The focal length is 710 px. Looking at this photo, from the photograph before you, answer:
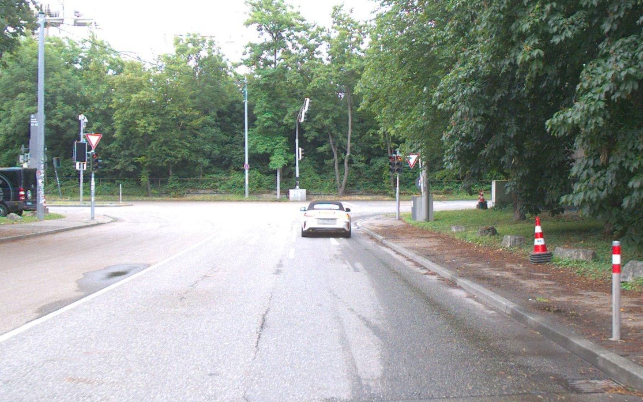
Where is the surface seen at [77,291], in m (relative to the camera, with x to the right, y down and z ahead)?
(-3.94, 1.40, 11.63)

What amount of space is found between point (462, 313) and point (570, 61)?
647 centimetres

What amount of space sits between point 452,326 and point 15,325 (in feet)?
17.2

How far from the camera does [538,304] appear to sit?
9.59m

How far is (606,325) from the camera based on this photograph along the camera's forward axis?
7958mm

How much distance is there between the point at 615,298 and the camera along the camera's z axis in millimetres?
9881

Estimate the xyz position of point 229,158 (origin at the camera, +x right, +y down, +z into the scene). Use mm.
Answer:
(-8300, -3629, 64380)

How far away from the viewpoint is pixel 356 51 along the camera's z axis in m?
59.8

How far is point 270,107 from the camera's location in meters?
61.4

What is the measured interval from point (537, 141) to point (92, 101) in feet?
168

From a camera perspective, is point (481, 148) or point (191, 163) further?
point (191, 163)

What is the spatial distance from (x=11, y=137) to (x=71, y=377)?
65685 mm

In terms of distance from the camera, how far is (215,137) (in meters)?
68.0

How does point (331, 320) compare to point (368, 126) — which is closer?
point (331, 320)

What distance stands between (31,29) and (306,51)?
127ft

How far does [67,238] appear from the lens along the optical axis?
25.2 m

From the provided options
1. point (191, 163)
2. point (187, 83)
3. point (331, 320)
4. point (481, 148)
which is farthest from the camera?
point (191, 163)

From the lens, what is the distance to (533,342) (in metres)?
7.76

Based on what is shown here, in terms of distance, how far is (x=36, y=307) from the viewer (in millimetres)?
9913

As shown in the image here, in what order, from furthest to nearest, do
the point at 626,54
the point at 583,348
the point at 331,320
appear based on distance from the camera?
the point at 626,54
the point at 331,320
the point at 583,348

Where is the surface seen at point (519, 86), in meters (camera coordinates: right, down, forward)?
(4.77, -2.63, 17.00)

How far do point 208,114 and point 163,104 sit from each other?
6.88 meters

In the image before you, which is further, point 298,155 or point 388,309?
point 298,155
